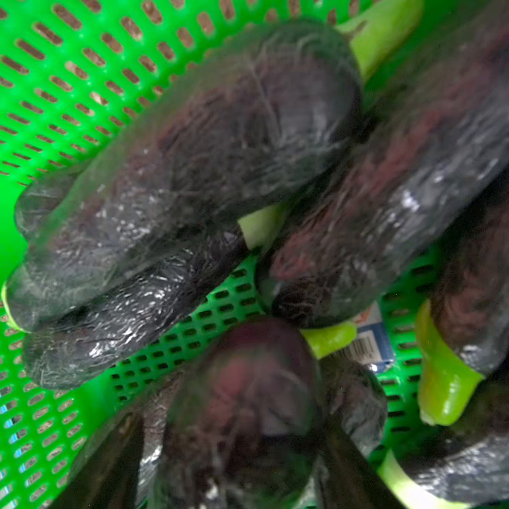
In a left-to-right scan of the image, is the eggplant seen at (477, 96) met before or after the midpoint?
after
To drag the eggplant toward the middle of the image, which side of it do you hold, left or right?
left
